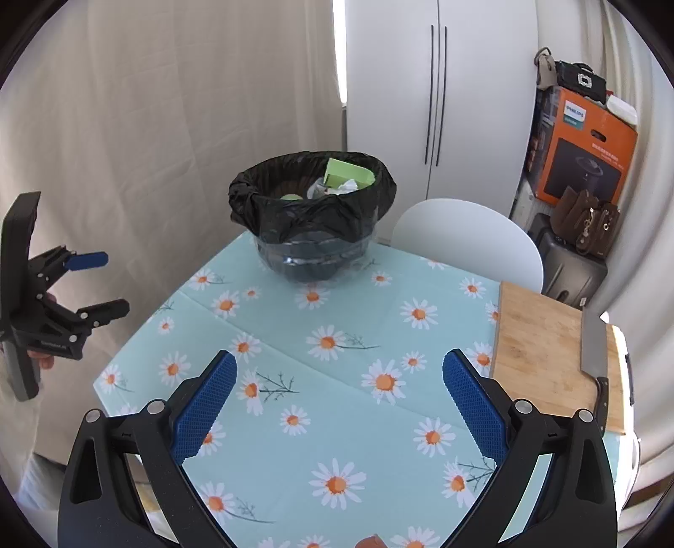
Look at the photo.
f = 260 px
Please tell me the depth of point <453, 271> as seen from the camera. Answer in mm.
480
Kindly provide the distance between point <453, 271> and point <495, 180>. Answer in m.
0.983
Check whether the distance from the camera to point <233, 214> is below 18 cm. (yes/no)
no
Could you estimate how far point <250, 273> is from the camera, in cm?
49.9
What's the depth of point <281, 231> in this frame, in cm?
35.1
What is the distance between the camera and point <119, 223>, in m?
0.452
